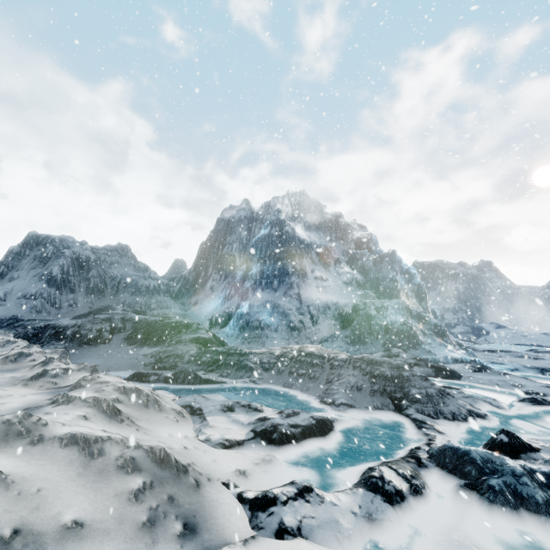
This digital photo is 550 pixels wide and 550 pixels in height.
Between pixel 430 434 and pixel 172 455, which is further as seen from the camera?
pixel 430 434

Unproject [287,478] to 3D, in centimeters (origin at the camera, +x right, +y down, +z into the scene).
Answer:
(25, 403, 545)

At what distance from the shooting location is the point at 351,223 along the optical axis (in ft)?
175

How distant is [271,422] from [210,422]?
1672mm

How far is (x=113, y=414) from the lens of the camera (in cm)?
575

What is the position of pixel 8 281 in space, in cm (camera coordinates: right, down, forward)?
(-2729, 66, 2812)

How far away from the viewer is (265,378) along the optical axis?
42.2 ft

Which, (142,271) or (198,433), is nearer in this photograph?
(198,433)

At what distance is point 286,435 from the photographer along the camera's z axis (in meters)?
6.81

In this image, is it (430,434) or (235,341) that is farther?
(235,341)

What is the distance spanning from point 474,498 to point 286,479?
3.42m

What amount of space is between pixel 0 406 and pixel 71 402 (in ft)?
4.54

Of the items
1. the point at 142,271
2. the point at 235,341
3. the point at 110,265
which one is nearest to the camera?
the point at 235,341

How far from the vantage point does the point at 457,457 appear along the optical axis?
19.3 ft

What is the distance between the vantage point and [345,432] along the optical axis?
26.0 ft

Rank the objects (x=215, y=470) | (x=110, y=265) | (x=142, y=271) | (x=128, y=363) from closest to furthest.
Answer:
(x=215, y=470), (x=128, y=363), (x=110, y=265), (x=142, y=271)

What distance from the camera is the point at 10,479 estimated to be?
3209 mm

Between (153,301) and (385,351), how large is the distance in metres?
26.2

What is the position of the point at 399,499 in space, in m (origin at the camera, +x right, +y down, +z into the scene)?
(2.12, 3.84, 4.70)

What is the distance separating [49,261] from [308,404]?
1332 inches

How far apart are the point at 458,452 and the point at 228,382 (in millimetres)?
8792

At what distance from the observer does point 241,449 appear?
6.32 meters

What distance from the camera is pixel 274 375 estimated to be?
13.1 metres
